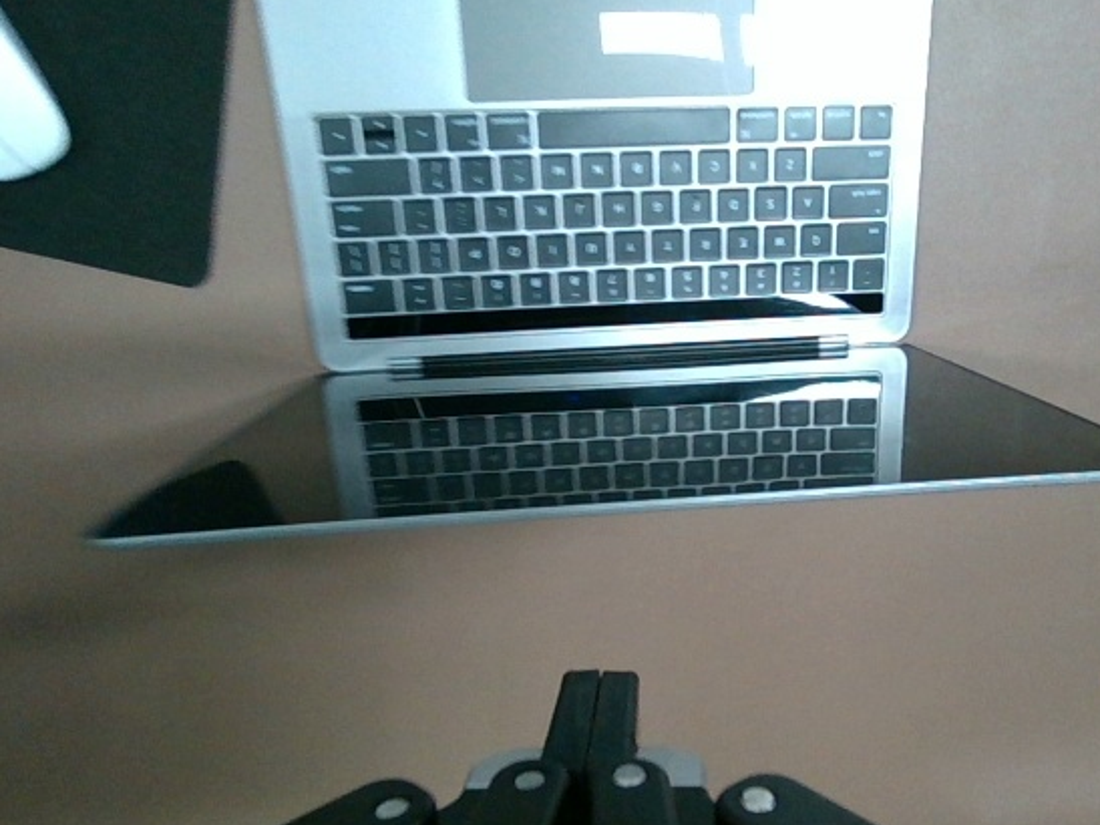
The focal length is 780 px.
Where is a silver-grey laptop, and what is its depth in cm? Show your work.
Position in the image: (606, 147)
Endpoints: (286, 151), (920, 151)
Span in the image = 920 − 286 = 634 px
Actual span ≈ 30.1 cm
Distance = focal length × actual span / span in the image = 780 × 30.1 / 634 = 37.0 cm
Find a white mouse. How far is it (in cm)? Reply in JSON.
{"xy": [33, 127], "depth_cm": 33.0}
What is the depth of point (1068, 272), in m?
0.416
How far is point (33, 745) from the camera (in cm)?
43.2
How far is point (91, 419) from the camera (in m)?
0.384
